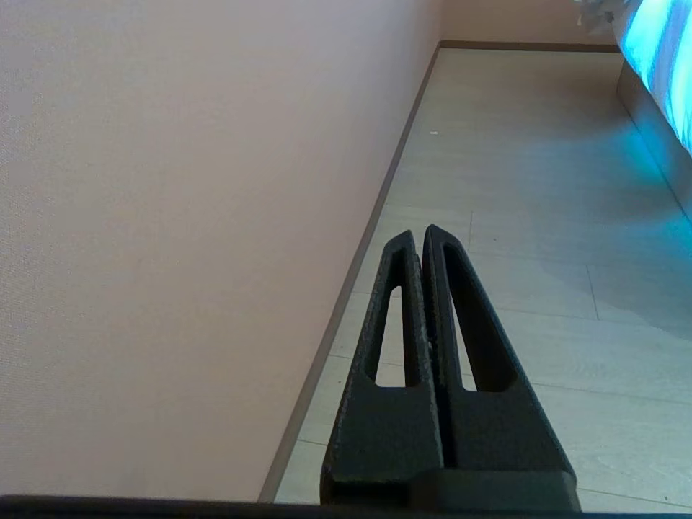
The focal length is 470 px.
Prompt: What distance is there between the point at (605, 430) and the point at (428, 140)?
A. 3.764 meters
B. 1.223 meters
C. 2.145 meters
D. 0.697 meters
Response: B

Prompt: Is the point at (636, 115) further away from the camera than the point at (137, 184)?
A. No
B. Yes
Response: B

Prompt: closest to cam between the point at (214, 318) and the point at (605, 430)?
A. the point at (605, 430)
B. the point at (214, 318)
Response: B

Prompt: How far do you reckon the point at (137, 184) is from the point at (685, 452)?
A. 1.641 meters
B. 2.984 meters
C. 0.903 meters
D. 0.497 meters
Response: C

Prompt: Tell me how far into the scene the point at (627, 207) sits, measured from the camera.
A. 1.314 meters
B. 0.748 meters
Response: A

Prompt: Tell me: the point at (428, 140) or the point at (685, 452), which is nearer the camera?
A. the point at (428, 140)
B. the point at (685, 452)
Response: B

